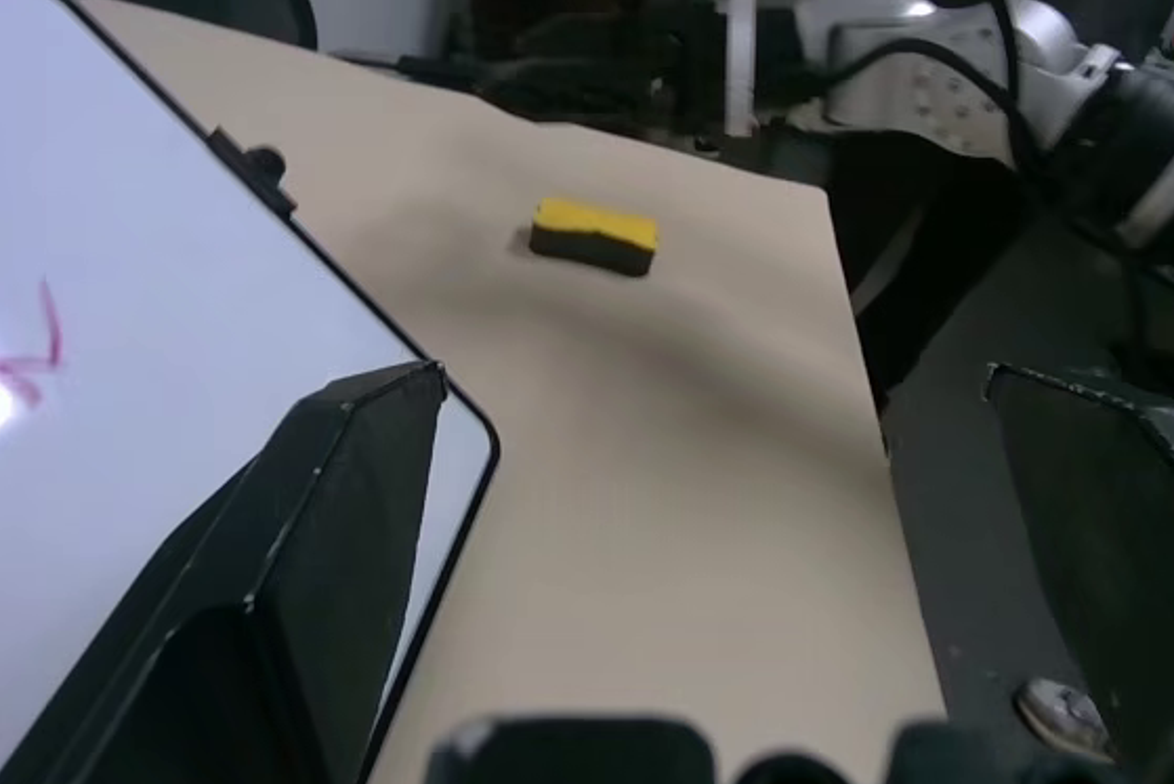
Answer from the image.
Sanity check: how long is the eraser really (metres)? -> 0.07 m
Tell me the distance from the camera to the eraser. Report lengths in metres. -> 0.45 m
